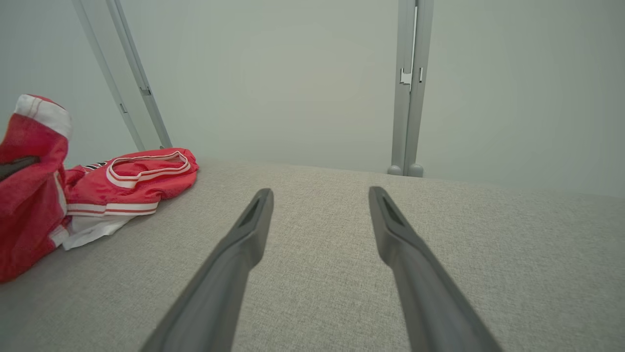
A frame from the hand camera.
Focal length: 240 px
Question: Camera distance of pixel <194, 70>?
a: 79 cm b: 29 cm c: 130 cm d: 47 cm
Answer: a

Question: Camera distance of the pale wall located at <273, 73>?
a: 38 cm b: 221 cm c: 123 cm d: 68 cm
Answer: d

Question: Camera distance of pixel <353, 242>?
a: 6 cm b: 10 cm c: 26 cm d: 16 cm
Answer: c

